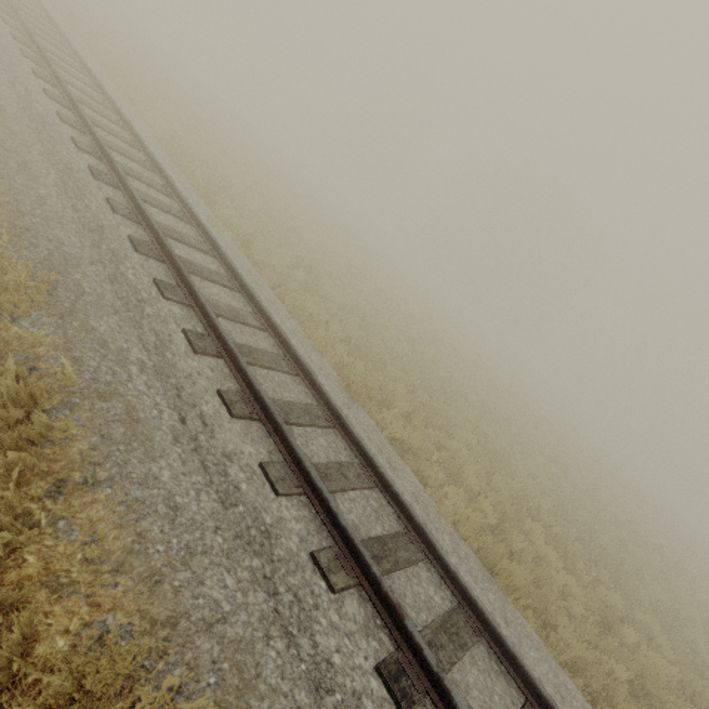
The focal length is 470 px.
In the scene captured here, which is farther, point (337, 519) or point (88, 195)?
point (88, 195)

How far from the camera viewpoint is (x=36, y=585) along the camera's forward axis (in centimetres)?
309

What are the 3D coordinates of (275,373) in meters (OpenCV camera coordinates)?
(-1.17, 0.28, 6.93)

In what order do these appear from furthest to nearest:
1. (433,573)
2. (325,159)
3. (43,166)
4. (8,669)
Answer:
(325,159), (43,166), (433,573), (8,669)

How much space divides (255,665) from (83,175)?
775 cm

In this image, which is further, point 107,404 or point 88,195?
point 88,195

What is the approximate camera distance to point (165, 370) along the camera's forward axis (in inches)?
207

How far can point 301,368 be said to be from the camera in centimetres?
741

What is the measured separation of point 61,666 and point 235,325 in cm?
507

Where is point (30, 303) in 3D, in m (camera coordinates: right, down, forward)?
(-3.28, -0.51, 4.76)

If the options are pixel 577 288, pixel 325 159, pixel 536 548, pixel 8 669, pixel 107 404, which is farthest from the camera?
pixel 325 159

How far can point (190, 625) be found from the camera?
318 cm

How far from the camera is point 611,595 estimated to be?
10254mm

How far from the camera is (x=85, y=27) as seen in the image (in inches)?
802

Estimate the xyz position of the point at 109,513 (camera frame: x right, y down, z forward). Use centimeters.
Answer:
(-189, 123, 353)

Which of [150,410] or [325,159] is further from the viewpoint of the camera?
[325,159]

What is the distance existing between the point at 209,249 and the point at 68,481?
615cm

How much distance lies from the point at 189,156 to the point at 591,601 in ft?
55.0

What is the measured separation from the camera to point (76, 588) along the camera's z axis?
3140mm

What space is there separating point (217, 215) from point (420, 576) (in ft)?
36.0

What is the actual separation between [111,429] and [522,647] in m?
5.71

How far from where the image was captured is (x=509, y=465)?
13.4 meters

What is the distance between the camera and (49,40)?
1344 cm
